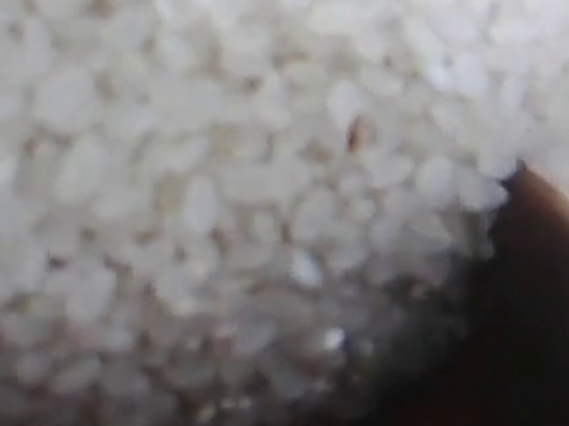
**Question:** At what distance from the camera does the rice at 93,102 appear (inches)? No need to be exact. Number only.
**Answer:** 3

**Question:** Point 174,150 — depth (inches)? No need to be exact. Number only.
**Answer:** 3

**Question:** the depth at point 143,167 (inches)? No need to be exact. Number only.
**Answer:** 3

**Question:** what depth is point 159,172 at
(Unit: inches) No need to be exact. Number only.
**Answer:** 3

